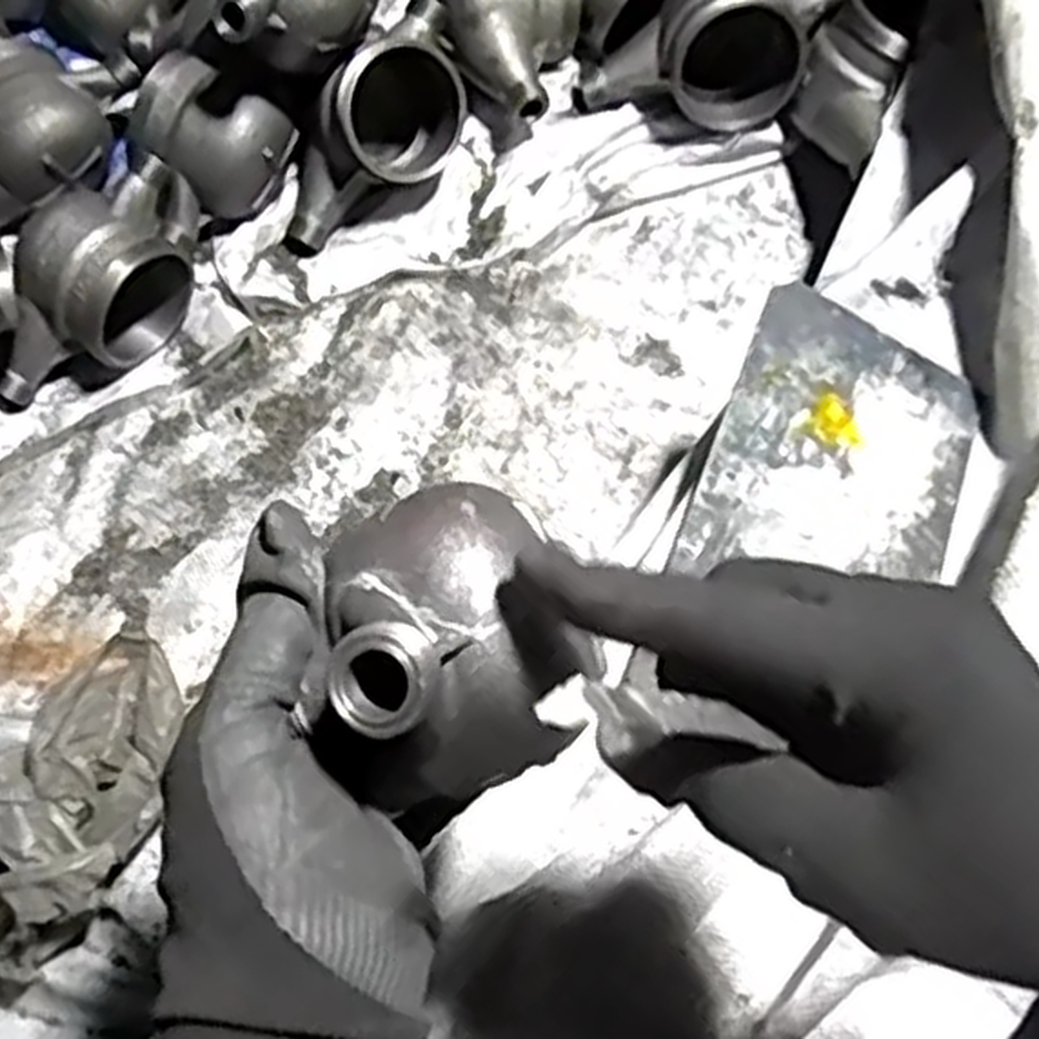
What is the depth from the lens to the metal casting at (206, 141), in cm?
70.1
